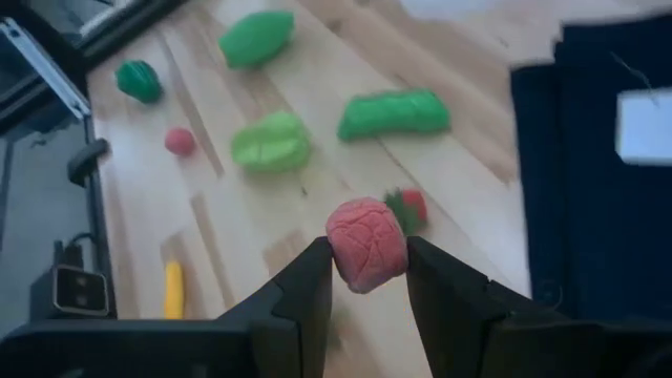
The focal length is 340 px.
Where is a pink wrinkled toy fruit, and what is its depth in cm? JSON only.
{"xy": [365, 245], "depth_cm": 9.6}
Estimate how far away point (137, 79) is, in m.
0.416
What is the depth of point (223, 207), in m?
0.315
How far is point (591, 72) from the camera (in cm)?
23.7
